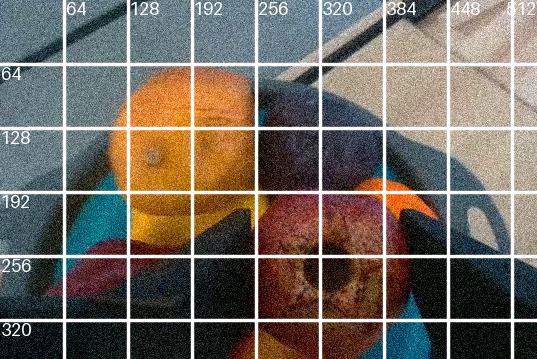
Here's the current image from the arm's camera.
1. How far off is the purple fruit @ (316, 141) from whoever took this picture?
0.153 m
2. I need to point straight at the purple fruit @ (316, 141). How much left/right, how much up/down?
0.003 m to the left; 0.011 m up
